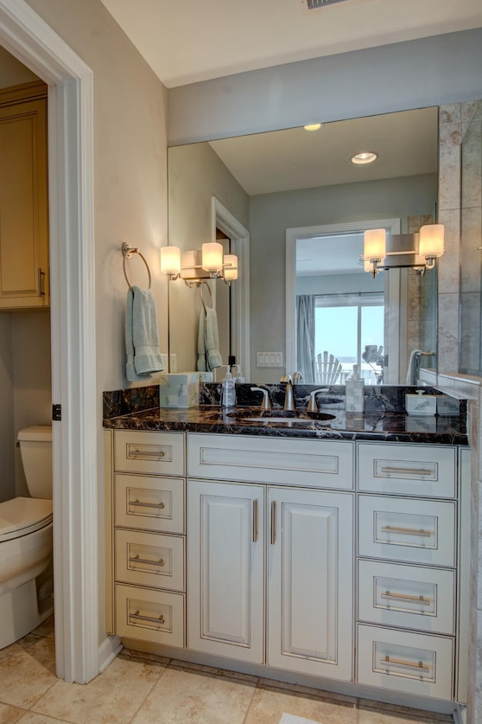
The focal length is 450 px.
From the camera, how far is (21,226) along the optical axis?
213cm

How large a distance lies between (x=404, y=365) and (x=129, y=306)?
124 cm

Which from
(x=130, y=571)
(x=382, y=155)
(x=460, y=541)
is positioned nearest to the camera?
(x=460, y=541)

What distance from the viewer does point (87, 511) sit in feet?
5.33

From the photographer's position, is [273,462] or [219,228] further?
[219,228]

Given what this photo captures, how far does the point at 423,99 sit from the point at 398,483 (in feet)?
5.31

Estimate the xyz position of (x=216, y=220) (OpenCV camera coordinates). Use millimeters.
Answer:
(-126, -722, 2296)

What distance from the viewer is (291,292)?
220cm

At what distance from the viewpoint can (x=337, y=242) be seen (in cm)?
211

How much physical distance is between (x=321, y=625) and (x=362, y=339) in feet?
3.85

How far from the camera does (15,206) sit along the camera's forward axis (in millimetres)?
2124

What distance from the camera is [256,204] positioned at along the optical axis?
88.9 inches

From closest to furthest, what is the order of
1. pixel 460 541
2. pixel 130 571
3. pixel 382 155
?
pixel 460 541 < pixel 130 571 < pixel 382 155

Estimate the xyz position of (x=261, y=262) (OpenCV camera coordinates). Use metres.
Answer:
(0.10, -0.50, 2.26)

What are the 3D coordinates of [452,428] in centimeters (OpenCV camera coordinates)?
(71, 22, 153)

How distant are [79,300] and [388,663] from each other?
62.8 inches

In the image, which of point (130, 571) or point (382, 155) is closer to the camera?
point (130, 571)

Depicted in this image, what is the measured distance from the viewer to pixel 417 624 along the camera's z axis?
143cm

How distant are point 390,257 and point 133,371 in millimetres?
1231

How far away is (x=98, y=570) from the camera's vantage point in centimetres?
169

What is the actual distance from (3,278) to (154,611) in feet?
5.44

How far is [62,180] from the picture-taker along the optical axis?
1.59 metres

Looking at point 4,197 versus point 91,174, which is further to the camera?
point 4,197
